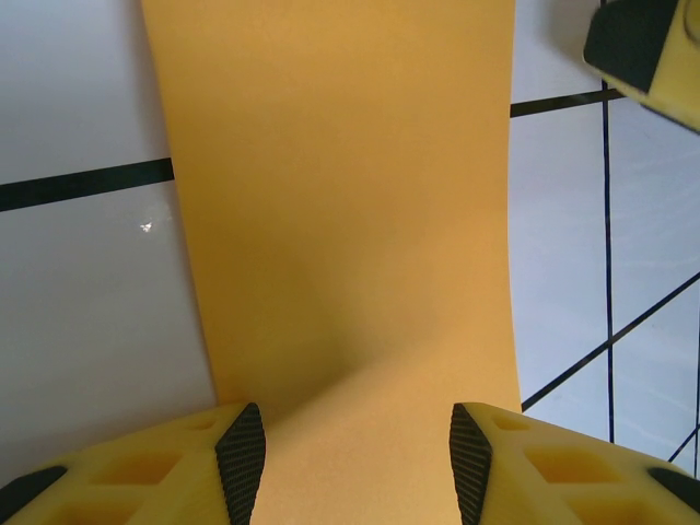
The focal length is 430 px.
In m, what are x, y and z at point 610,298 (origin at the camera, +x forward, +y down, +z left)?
(0.179, 0.014, -0.109)

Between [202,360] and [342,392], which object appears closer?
[202,360]

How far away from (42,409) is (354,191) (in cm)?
7.4

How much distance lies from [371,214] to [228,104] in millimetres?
41

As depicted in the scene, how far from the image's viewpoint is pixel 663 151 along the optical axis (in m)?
0.189

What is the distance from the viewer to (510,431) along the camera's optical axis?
2.92 inches

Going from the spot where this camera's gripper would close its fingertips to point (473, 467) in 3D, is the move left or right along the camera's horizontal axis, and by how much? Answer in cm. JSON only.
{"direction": "right", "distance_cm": 2.1}

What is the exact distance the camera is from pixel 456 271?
12.4 centimetres

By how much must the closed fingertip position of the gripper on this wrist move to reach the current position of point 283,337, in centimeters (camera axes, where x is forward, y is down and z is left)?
(0.2, -1.8, 1.6)

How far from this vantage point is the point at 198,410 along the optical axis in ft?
0.287

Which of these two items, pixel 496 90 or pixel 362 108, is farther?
pixel 496 90

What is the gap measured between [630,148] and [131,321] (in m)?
0.189

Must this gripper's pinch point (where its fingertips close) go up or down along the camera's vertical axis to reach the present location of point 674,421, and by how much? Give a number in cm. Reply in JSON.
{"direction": "down", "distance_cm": 5.3}

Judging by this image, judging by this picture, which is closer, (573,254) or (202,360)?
(202,360)

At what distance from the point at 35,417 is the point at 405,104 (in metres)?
0.100

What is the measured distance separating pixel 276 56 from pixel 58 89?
39 millimetres

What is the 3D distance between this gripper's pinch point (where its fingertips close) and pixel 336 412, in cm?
1.4

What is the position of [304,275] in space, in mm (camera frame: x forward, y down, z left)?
(97, 2, 10)

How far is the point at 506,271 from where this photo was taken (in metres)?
0.138

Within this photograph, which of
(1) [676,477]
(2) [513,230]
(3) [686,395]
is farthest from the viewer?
(3) [686,395]

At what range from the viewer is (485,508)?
72 millimetres

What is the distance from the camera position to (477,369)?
13.5 centimetres

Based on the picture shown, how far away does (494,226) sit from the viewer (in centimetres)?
13.2

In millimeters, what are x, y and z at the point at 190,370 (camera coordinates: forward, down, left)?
(86, 21, 31)

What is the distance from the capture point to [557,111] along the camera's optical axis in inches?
5.60

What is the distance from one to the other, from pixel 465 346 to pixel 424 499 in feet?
0.157

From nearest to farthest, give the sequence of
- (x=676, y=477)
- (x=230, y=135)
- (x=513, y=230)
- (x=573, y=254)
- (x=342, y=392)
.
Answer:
(x=676, y=477), (x=230, y=135), (x=342, y=392), (x=513, y=230), (x=573, y=254)
